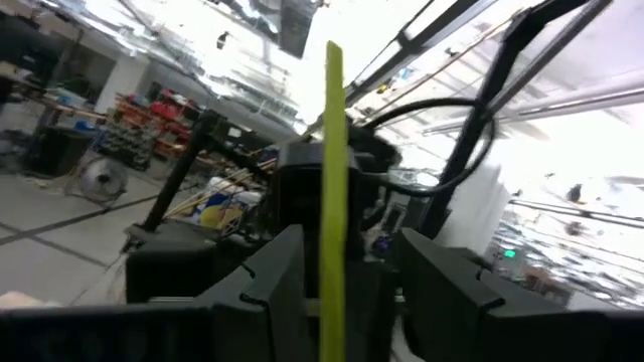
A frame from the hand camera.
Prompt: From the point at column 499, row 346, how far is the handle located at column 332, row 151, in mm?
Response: 71

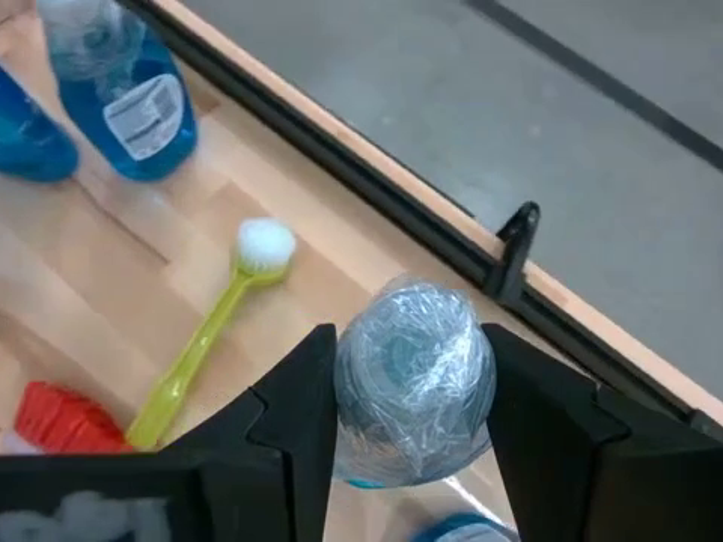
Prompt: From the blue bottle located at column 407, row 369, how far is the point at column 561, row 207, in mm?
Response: 1340

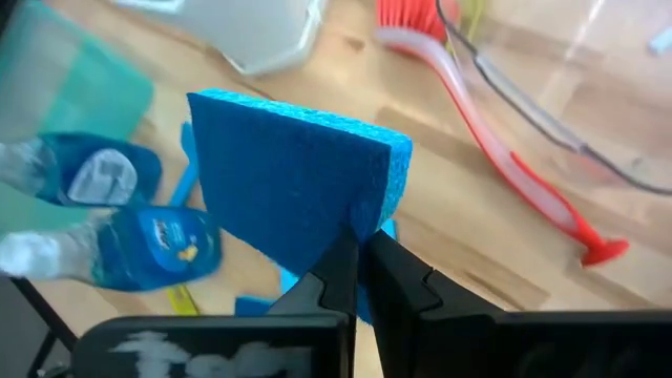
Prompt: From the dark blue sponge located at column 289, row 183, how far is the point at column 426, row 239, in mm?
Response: 195

